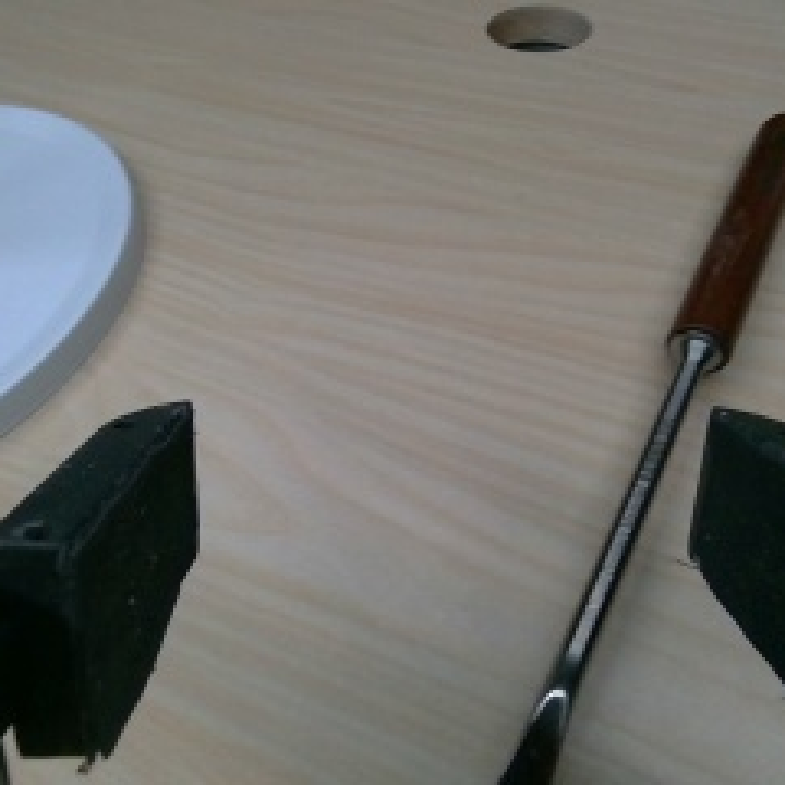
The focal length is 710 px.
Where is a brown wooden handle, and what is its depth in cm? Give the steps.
Pixel: (714, 302)
Edge pixels: (716, 228), (765, 246)
Size in pixels = sqrt((765 - 716)^2 + (246 - 228)^2) = 52 px
Real size ≈ 1.5 cm
Distance = focal length * real size / size in pixels = 710 * 1.5 / 52 = 20.5 cm
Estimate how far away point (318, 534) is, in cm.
18.0
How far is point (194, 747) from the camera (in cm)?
15.1
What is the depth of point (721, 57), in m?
0.307
